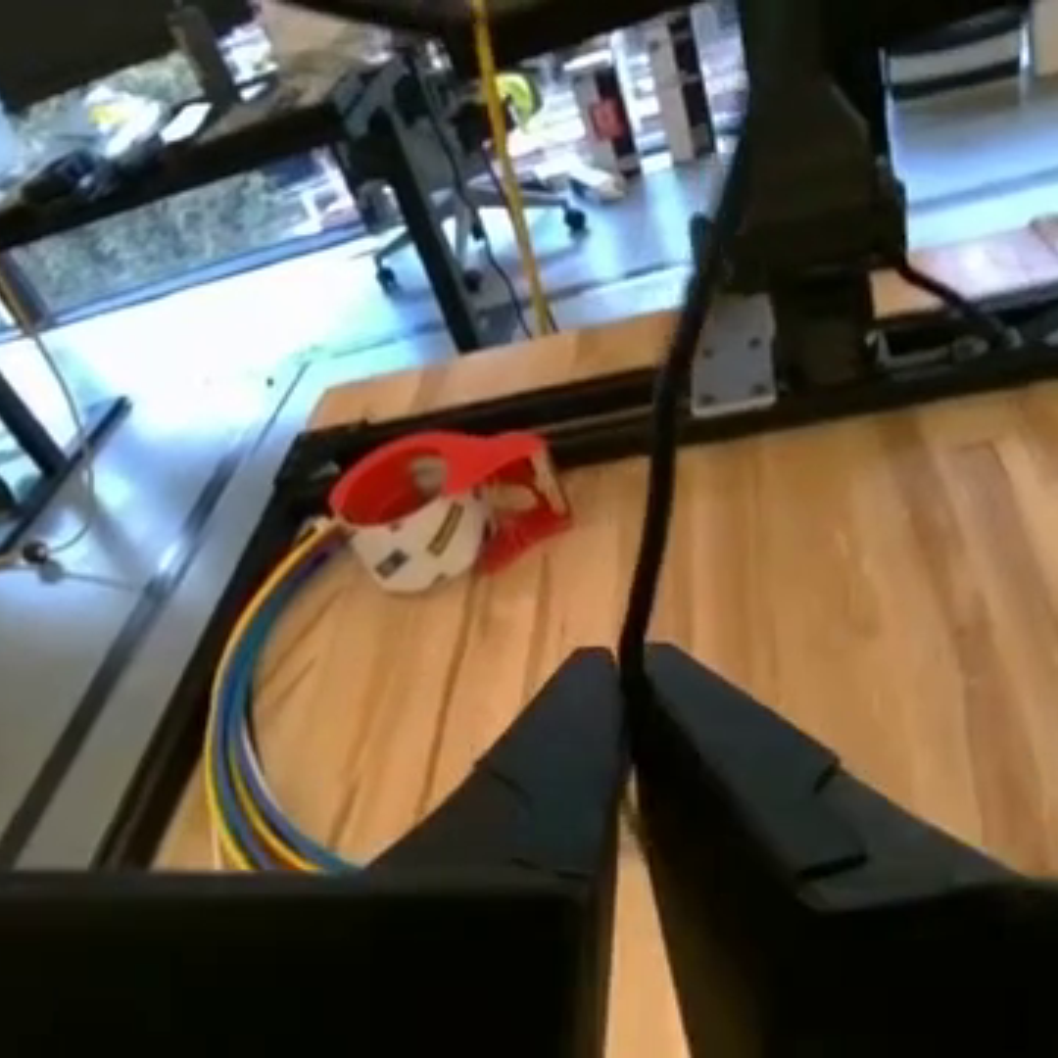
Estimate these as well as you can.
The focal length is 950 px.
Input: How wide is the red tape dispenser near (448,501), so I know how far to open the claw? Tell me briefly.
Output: The red tape dispenser near (448,501) is approximately 121 millimetres in width.
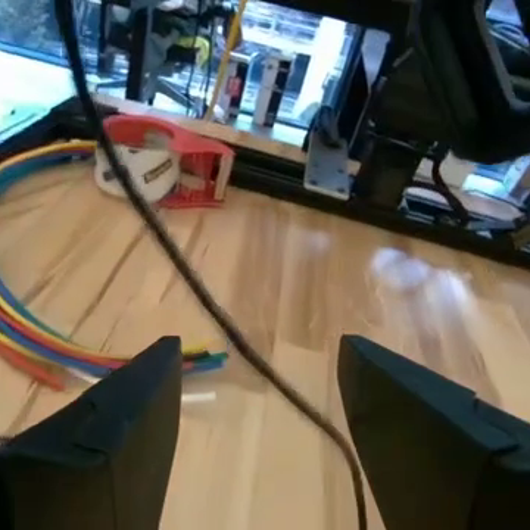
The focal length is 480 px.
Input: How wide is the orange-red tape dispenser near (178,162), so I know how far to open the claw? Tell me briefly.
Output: The orange-red tape dispenser near (178,162) is approximately 112 millimetres in width.
